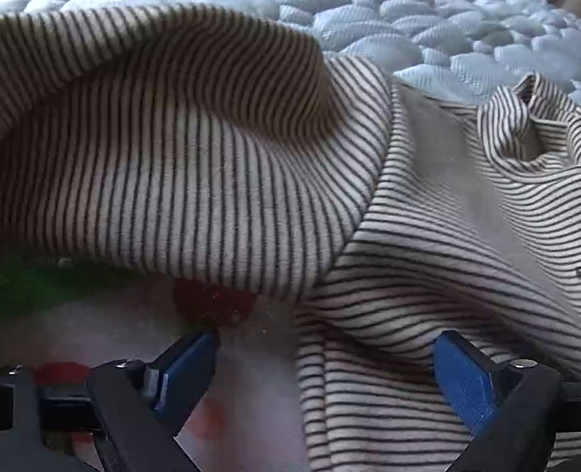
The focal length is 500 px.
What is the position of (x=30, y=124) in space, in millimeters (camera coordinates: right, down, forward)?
(-79, -33, 134)

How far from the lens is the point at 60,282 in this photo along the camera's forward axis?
0.504 ft

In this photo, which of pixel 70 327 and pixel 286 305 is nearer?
pixel 70 327

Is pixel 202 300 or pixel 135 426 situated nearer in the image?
pixel 135 426

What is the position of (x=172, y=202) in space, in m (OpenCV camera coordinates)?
(-0.033, -0.009, 0.139)

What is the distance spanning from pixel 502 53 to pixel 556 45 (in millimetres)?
101

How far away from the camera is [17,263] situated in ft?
0.492

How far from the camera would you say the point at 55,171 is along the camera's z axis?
137 millimetres

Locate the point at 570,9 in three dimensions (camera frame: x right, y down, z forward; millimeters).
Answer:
(343, -279, 506)

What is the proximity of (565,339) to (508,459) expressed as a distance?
9.6cm

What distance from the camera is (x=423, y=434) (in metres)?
0.140

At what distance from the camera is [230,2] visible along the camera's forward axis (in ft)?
0.936

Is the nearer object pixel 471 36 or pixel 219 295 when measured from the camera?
pixel 219 295

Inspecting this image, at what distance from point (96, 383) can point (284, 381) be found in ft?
0.263

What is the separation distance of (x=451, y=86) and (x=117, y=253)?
25.1 cm

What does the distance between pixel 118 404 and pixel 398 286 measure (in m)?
0.092

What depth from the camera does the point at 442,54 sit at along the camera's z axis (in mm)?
331

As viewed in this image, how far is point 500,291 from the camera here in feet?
0.472

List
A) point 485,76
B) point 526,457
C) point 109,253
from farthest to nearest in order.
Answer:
1. point 485,76
2. point 109,253
3. point 526,457

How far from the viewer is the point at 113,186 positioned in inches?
5.46

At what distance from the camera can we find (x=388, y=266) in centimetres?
14.9

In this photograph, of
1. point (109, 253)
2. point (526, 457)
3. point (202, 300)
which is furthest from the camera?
point (202, 300)

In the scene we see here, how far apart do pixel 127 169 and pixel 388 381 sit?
101 millimetres
